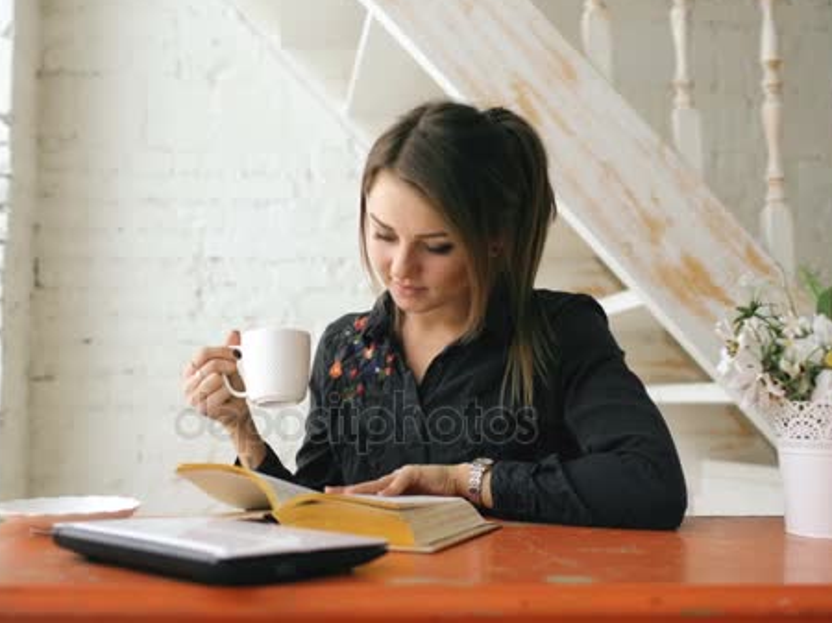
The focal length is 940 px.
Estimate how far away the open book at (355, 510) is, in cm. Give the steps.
Edge pixels: (179, 476), (496, 525)
Real span ≈ 30.5 cm
Span in pixels = √((496 − 179)² + (525 − 476)²) = 321 px
Distance = focal length × real span / span in pixels = 940 × 30.5 / 321 = 89.3 cm
